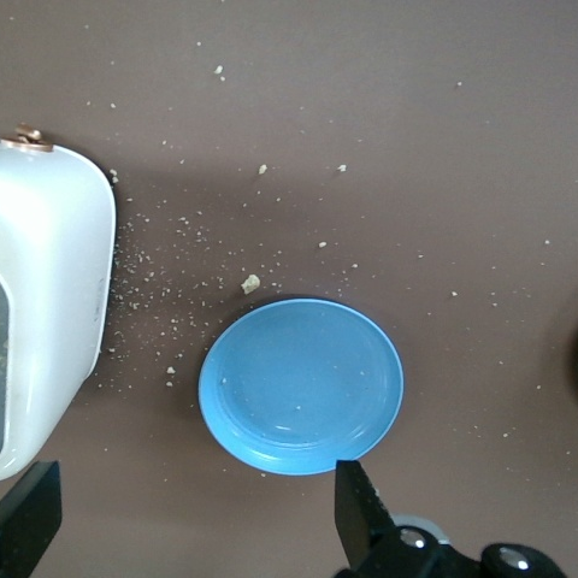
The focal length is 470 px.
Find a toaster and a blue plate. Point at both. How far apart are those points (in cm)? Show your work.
Toaster: pixel (6, 225), depth ≈ 26.1 cm
Blue plate: pixel (301, 384), depth ≈ 47.2 cm
Gap across the image ≈ 23.7 cm
Depth gap = 47.2 − 26.1 = 21.1 cm
Total distance = √(gap across the image² + depth gap²) = √(23.7² + 21.1²) = 31.7 cm
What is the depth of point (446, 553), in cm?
10.1
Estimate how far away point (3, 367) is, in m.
0.297
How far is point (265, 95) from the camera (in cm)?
38.3
